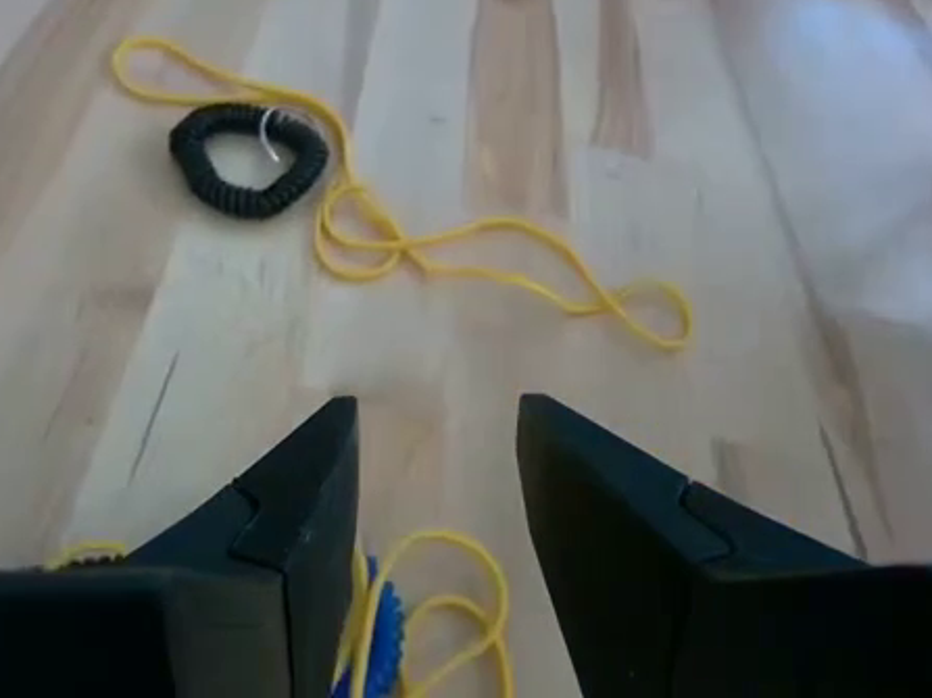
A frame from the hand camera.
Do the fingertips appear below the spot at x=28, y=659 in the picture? no
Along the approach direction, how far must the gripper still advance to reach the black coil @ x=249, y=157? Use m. about 0.146 m
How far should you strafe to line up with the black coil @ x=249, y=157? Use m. left 0.059 m
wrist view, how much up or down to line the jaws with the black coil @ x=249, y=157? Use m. up 0.027 m
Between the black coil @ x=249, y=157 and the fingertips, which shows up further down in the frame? the fingertips
